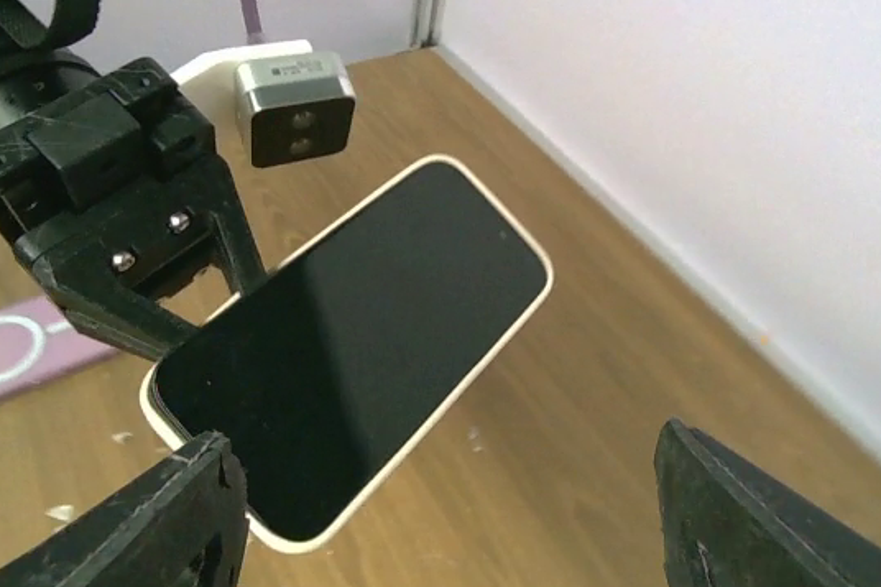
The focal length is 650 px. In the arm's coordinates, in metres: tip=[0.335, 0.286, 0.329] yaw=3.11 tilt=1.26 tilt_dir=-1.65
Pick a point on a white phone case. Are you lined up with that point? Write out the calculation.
White phone case: pixel (158, 423)
Going straight down, the gripper lands: below the image
Error right in the image ≈ -0.071 m
Error up in the image ≈ 0.050 m
Image right, in the arm's axes = (cos(yaw), sin(yaw)) = (cos(3.11), sin(3.11)) = (-1.000, 0.032)
Image up, in the arm's axes = (-sin(yaw), cos(yaw)) = (-0.032, -1.000)
Move = error right * image right + error up * image up = -0.071 * (-1.000, 0.032) + 0.050 * (-0.032, -1.000) = (0.069, -0.052) m
Target = tip + move = (0.335, 0.286) + (0.069, -0.052) = (0.404, 0.234) m
Distance to move = sqrt(0.069^2 + (-0.052)^2) = 0.086 m
Lined up (within 0.02 m)? 0.086 >= 0.02, so no
